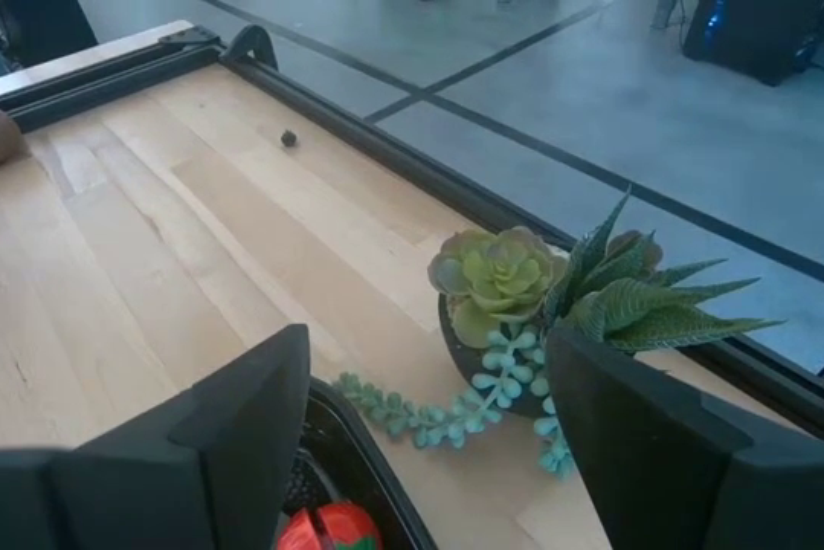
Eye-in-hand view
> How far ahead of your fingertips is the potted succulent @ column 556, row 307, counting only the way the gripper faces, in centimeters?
10.6
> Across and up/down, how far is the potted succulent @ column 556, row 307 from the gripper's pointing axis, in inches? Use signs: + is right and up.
2.5, -1.4
